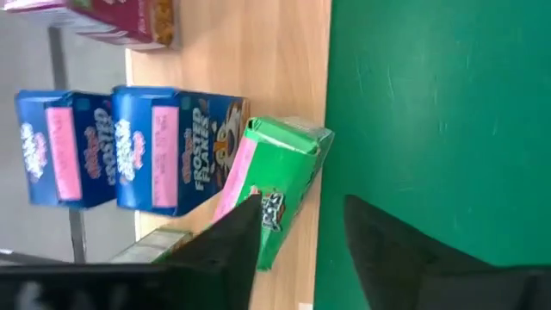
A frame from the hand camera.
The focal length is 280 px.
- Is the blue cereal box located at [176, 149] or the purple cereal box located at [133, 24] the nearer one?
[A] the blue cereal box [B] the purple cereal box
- A
